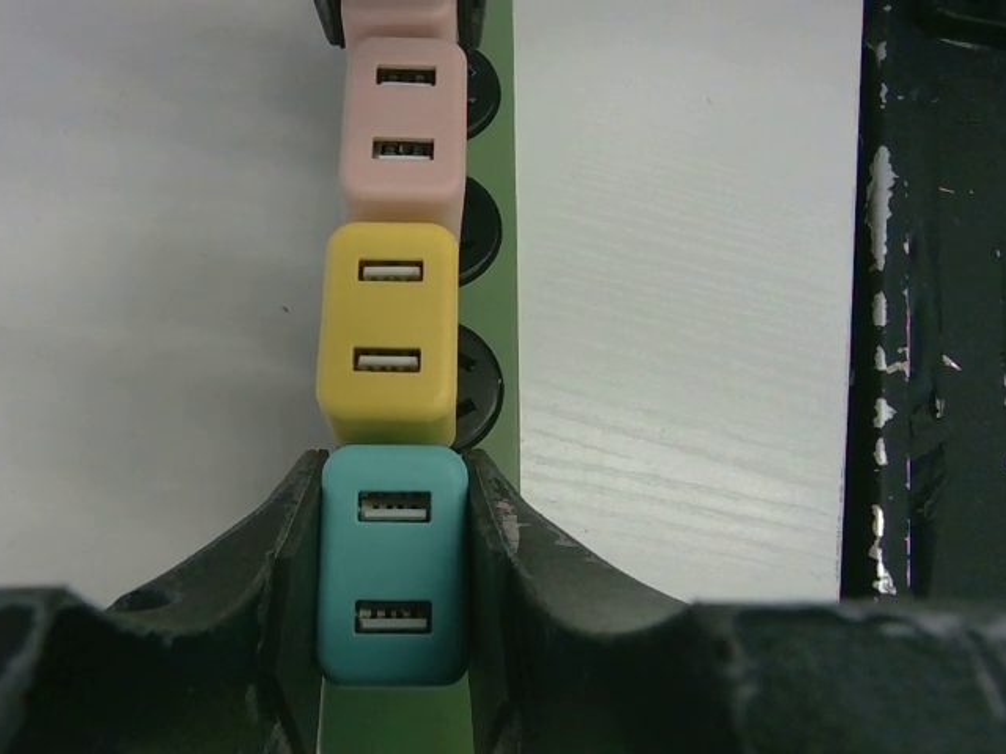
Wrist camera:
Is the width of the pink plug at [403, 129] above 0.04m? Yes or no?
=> No.
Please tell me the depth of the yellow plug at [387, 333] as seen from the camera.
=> 12.4cm or so.
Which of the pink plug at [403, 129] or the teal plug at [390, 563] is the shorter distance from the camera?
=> The teal plug is nearer the lens.
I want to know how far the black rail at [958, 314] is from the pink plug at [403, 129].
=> 19.1cm
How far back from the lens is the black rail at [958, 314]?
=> Its depth is about 21.0cm.
